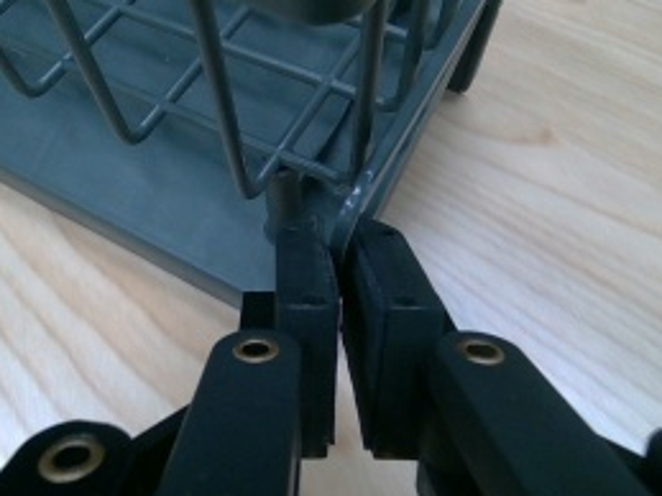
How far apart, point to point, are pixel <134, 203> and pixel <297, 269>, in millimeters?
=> 63 millimeters
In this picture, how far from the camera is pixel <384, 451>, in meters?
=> 0.081 meters
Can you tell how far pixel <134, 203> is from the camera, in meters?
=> 0.132 meters
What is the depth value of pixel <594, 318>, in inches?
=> 5.5 inches
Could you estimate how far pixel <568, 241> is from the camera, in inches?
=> 5.9 inches
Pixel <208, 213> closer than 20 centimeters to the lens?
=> yes
